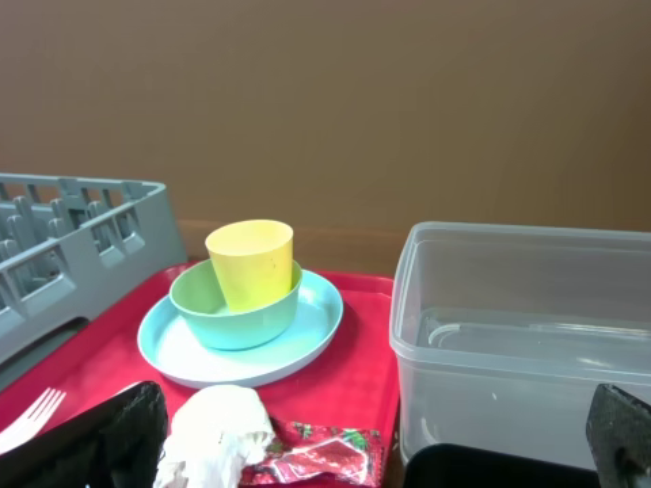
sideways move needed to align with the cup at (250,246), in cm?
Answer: 11.5 cm to the left
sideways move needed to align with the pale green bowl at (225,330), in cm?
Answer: 12.6 cm to the left
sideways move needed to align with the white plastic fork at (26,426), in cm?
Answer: 25.1 cm to the left
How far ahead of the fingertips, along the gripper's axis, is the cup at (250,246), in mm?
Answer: 282 mm
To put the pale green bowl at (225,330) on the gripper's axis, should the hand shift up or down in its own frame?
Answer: down
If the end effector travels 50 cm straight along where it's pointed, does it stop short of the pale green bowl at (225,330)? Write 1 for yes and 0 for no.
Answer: 0
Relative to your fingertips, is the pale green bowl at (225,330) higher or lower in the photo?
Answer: higher
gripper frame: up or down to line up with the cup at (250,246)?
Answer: down
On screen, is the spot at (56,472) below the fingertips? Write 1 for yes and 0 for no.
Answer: 1
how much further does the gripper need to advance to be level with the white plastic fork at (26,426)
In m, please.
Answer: 0.154 m
